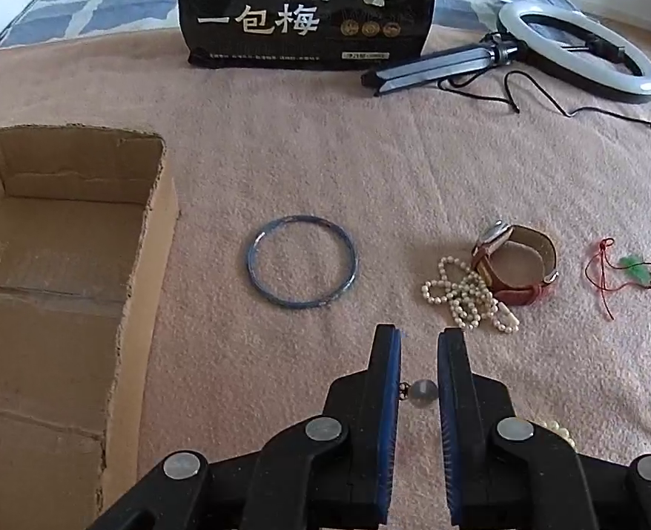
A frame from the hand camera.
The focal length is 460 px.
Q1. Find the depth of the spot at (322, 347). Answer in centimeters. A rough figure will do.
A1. approx. 26 centimeters

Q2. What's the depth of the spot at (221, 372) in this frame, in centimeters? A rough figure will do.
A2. approx. 25 centimeters

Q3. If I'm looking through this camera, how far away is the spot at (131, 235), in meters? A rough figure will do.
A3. approx. 0.28 meters

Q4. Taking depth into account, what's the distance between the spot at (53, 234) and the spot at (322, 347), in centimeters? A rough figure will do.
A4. approx. 20 centimeters

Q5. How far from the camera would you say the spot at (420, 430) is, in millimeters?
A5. approx. 232 millimeters

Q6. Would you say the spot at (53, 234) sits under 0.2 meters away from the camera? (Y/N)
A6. N

